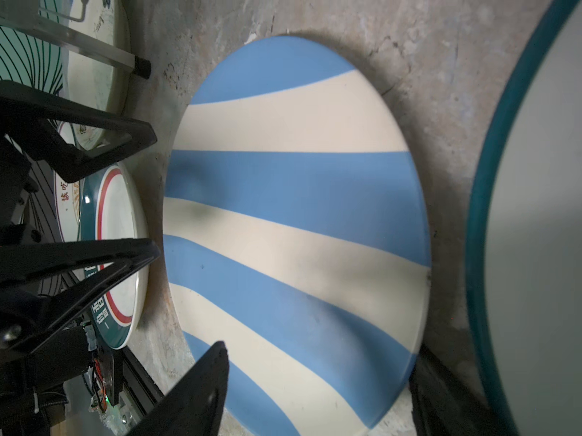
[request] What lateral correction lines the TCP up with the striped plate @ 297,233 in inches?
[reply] 0.3 inches to the left
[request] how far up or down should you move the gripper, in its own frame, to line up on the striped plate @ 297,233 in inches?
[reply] 0.9 inches up
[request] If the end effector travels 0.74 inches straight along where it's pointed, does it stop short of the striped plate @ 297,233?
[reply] Yes
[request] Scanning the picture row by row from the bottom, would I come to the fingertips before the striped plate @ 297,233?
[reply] Yes
